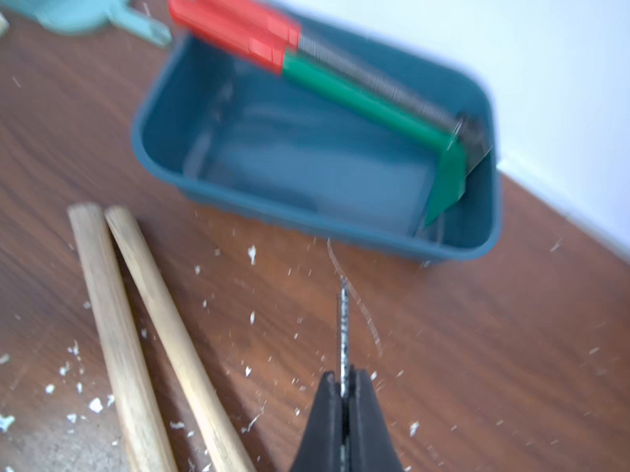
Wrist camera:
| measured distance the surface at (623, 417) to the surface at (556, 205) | 24.9 centimetres |
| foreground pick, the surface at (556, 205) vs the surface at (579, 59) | The surface at (579, 59) |
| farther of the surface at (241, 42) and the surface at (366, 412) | The surface at (241, 42) |
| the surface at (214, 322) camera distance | 26.8 centimetres |
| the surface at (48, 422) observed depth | 23.1 centimetres |
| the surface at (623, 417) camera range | 25.9 centimetres |
